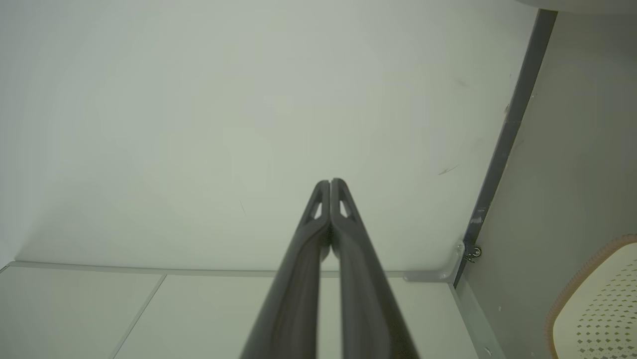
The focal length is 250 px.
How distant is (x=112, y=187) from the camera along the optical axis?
2.900 ft

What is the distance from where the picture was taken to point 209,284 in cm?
106.0

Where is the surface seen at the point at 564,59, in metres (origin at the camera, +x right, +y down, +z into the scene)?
(0.581, -0.328, 0.557)

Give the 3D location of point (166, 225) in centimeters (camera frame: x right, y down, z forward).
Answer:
(-60.9, 11.0, 98.2)

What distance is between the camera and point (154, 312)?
953 millimetres

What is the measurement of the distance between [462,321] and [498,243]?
32.0 centimetres

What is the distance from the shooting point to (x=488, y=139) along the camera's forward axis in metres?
0.744

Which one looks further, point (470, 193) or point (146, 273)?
point (146, 273)

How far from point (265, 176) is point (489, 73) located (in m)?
0.713

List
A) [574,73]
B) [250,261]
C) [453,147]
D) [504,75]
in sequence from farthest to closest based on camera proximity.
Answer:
1. [250,261]
2. [453,147]
3. [504,75]
4. [574,73]

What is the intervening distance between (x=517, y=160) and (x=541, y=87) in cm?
20.6

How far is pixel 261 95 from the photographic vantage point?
693 millimetres

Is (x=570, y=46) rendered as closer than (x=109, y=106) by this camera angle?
Yes

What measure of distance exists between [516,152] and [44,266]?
202.2 cm

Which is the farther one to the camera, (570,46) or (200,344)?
(200,344)

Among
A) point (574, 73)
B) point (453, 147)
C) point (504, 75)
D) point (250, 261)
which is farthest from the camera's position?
point (250, 261)

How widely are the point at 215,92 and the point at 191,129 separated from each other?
0.479ft

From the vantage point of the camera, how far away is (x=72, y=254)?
3.637ft

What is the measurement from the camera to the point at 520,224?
727 mm

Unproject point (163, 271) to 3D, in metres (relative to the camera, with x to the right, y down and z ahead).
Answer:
(-0.711, 0.337, 1.125)

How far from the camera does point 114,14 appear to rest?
0.584 meters

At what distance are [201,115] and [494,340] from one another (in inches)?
47.94

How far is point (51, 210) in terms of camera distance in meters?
0.957
